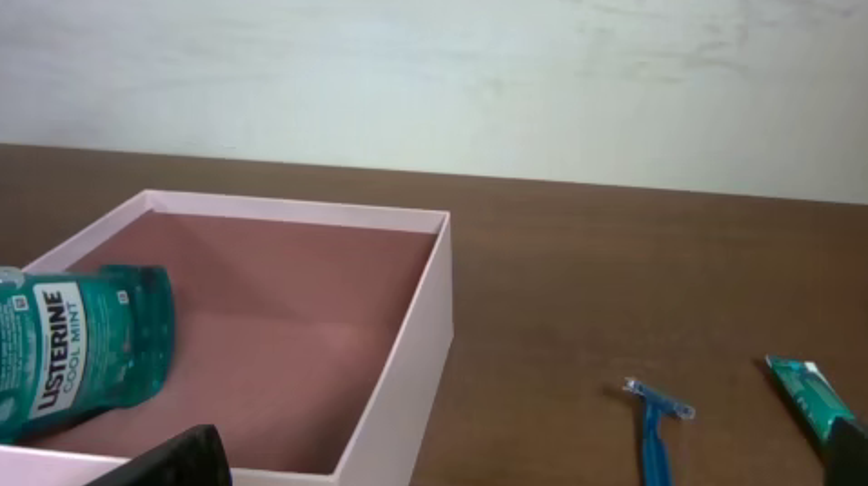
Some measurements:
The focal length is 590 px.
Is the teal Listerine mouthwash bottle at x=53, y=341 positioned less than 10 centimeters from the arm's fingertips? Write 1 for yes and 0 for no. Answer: 0
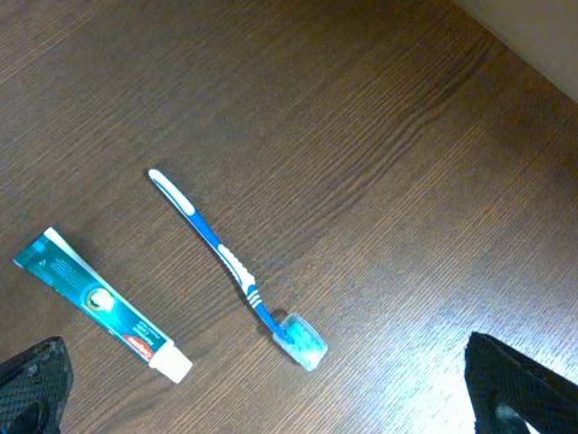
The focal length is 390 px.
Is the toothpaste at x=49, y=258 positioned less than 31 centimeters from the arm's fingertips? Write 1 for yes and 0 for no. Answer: 1
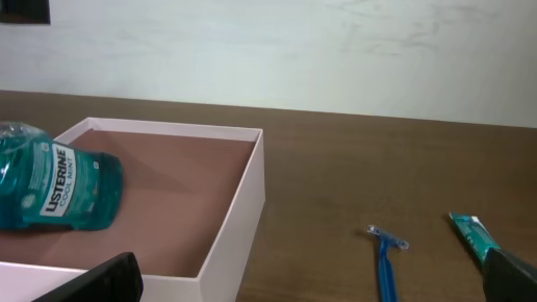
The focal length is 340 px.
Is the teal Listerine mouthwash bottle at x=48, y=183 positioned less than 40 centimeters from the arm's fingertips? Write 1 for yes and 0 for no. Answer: 1
